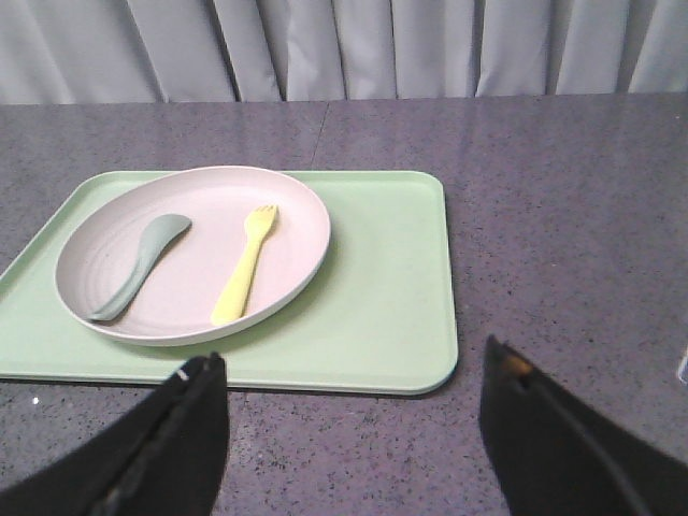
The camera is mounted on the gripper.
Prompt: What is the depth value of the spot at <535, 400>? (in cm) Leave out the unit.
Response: 8.8

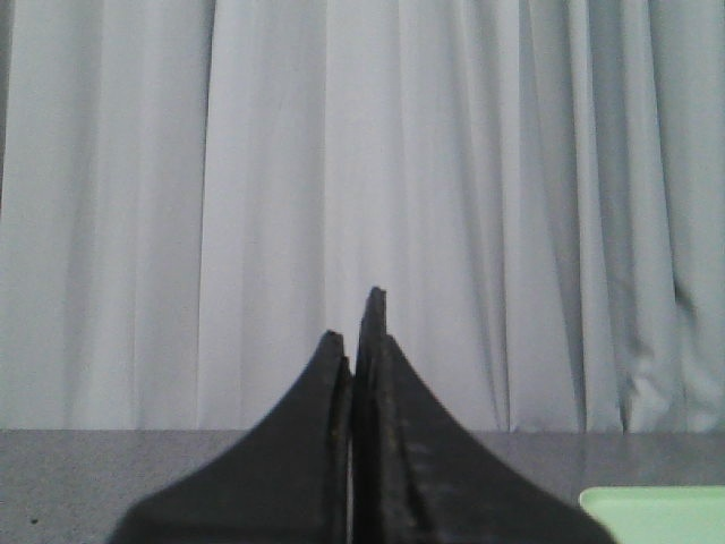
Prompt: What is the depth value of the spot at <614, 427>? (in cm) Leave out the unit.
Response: 81.1

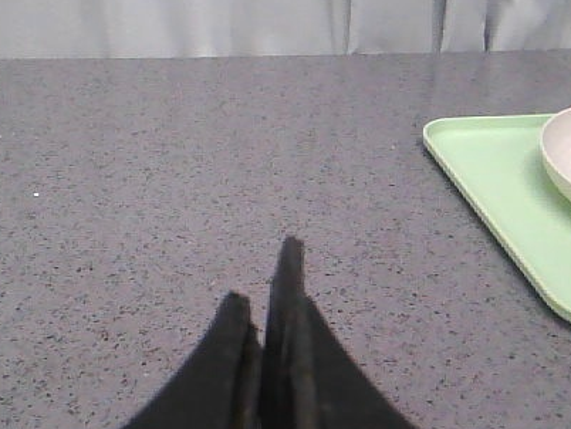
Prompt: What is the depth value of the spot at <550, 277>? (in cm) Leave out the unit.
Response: 43.6

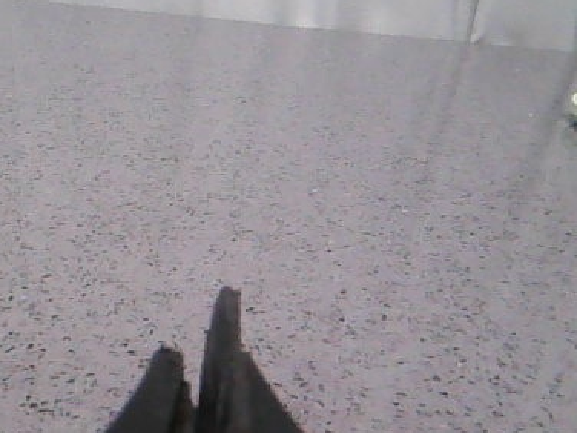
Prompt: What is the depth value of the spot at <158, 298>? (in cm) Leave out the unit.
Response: 27.4

